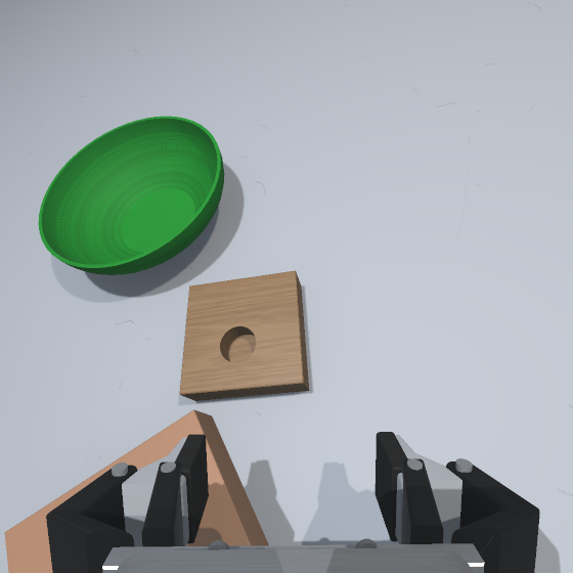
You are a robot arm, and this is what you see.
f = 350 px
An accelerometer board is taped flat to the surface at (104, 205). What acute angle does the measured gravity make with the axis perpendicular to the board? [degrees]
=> 35
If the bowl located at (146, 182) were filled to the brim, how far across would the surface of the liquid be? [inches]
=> 5
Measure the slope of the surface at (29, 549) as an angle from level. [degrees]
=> 0
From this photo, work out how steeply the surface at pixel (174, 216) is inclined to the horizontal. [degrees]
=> 0
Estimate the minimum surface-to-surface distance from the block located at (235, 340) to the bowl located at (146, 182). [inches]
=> 1
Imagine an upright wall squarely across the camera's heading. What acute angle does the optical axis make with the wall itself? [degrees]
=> 30
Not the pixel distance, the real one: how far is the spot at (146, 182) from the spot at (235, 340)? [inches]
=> 7
